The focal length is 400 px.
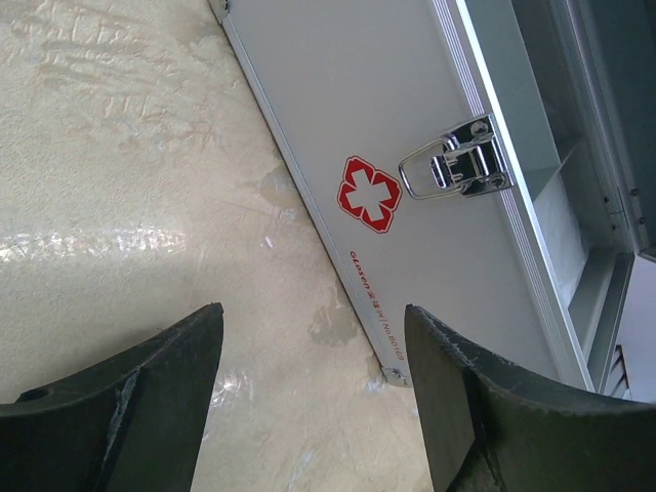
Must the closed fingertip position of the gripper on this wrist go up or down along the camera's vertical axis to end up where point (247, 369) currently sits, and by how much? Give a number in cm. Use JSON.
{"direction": "down", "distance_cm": 3.4}

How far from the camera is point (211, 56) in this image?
0.204 metres

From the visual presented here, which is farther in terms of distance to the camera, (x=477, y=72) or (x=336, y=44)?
(x=336, y=44)

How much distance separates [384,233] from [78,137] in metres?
0.140

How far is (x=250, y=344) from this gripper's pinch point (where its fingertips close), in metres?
0.063

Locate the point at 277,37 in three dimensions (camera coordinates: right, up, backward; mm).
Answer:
(-27, 100, -187)

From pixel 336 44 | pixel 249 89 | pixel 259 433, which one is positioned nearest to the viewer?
pixel 336 44

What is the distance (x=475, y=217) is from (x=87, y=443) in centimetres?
15.0

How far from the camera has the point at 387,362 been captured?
0.252 m

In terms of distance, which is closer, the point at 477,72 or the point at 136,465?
the point at 136,465

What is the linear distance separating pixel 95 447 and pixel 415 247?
15.3cm

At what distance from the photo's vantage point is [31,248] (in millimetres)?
141

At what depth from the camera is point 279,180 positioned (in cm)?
22.3

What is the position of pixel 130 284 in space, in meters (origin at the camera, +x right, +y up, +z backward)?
(-0.084, -0.014, -0.163)

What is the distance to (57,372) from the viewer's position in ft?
0.465

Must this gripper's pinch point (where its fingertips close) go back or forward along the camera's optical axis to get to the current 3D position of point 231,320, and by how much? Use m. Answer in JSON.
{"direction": "forward", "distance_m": 0.043}

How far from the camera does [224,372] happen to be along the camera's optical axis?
18.5 centimetres

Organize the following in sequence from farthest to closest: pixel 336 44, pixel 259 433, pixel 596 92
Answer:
pixel 596 92, pixel 259 433, pixel 336 44

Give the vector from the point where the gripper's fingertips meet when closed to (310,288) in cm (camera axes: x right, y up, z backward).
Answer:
(-0.6, 0.2, -7.9)

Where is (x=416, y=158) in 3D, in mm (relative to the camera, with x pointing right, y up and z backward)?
(35, 39, -170)

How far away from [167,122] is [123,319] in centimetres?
9.0

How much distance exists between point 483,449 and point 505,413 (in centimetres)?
1.4

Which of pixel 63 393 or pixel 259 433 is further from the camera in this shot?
pixel 259 433

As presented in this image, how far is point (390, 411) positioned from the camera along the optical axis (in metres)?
0.259

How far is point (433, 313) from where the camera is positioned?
20.7 cm

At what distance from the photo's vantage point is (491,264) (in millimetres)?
173

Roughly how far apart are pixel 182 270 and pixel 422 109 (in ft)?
0.406
